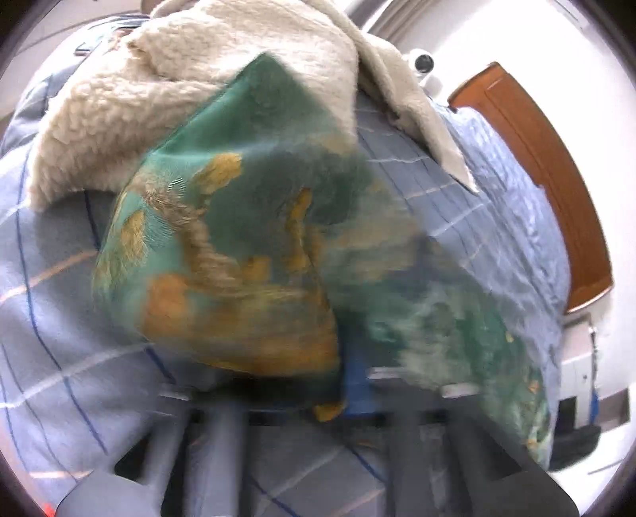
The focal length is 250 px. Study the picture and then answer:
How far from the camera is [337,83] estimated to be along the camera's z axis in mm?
156

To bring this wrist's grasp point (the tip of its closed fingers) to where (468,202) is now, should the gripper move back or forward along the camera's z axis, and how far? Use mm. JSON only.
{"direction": "forward", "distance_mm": 186}

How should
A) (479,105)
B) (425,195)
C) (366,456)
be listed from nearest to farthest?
(366,456) → (425,195) → (479,105)

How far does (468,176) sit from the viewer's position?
37.1 cm

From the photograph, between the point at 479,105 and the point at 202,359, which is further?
the point at 479,105

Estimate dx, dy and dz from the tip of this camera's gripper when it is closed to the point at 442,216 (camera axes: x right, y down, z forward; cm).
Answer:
(14.4, -8.7, 11.8)

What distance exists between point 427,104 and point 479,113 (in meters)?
1.31

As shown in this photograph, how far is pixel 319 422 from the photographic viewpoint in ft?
0.34

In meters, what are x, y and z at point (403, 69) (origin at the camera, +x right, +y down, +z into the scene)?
(0.130, -0.284, 0.259)

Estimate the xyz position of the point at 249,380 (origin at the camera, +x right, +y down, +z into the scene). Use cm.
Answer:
(-2.8, 4.9, 9.1)

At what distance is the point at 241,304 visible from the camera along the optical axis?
8.0 cm

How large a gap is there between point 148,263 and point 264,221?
42mm

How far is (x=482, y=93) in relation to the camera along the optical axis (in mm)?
1039

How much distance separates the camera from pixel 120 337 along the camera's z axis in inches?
2.84

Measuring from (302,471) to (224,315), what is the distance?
0.09 m

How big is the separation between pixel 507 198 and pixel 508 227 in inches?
18.72

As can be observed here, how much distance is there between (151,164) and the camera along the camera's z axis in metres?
0.06

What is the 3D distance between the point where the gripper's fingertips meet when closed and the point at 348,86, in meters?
0.19

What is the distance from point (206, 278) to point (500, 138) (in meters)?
1.61

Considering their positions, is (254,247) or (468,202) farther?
(468,202)

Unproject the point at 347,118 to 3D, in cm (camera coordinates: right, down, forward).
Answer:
(2.3, -10.5, 15.6)

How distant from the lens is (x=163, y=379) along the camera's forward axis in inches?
3.05

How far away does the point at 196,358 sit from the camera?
82 mm

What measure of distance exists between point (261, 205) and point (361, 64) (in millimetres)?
325

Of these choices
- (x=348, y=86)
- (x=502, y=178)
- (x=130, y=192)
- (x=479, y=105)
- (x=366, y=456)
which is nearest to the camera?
(x=130, y=192)

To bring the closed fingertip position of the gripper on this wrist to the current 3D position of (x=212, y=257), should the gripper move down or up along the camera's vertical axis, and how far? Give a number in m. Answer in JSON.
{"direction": "up", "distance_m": 0.036}

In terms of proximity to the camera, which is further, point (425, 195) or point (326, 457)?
point (425, 195)
